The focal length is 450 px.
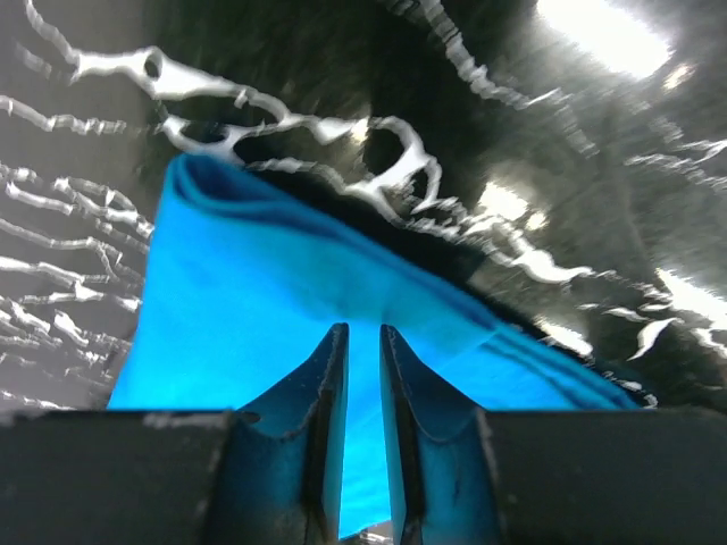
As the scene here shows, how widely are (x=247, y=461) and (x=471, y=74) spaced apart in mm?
95

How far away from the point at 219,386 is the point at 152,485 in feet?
0.640

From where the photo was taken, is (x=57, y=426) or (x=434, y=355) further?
(x=434, y=355)

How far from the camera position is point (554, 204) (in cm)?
12.2

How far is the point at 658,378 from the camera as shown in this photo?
0.550 feet

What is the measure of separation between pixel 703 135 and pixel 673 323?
0.225 feet

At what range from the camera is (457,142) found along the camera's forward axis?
0.114 m

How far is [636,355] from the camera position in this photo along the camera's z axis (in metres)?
0.160

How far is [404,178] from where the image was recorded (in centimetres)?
12.4

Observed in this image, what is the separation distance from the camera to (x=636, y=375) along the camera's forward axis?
0.168 meters

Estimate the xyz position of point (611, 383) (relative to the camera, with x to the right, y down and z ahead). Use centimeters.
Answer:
(9.4, 4.1, 17.1)

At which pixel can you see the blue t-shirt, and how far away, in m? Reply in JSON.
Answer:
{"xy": [251, 308], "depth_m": 0.168}

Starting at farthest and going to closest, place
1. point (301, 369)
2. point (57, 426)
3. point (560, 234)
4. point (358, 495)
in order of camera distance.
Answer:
point (358, 495) → point (560, 234) → point (301, 369) → point (57, 426)

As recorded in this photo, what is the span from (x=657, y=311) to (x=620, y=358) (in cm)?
2.6

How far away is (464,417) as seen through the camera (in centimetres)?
7.6

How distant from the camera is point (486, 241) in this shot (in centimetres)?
13.5

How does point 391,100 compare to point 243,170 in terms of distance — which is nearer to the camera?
point 391,100

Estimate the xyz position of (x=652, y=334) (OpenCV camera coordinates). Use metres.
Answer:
(0.098, 0.020, 0.151)
